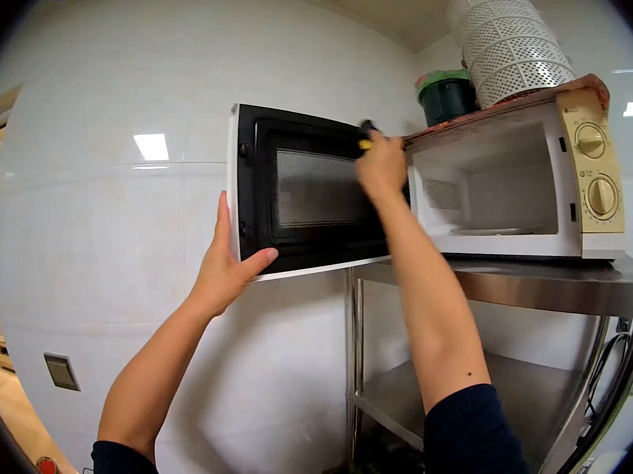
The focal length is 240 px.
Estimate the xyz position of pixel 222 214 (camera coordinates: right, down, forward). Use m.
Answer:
(-0.122, -0.029, 0.299)

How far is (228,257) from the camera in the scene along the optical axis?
27.5 cm

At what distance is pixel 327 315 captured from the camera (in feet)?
1.849

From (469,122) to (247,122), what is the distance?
0.369 meters

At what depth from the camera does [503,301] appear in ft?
0.738

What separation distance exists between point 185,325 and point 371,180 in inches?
12.07

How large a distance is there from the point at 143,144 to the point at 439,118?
155.3 centimetres

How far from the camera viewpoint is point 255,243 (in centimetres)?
30.6

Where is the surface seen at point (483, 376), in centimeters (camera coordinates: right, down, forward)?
(17.1, 14.4, 17.6)

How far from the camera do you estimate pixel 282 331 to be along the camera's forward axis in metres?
0.507

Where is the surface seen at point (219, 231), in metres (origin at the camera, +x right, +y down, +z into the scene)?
(-0.122, -0.007, 0.288)

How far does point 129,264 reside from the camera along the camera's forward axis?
0.342 m

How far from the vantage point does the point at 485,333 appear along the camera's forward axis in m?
0.577

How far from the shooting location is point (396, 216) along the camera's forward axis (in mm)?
304

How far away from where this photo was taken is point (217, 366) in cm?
43.3
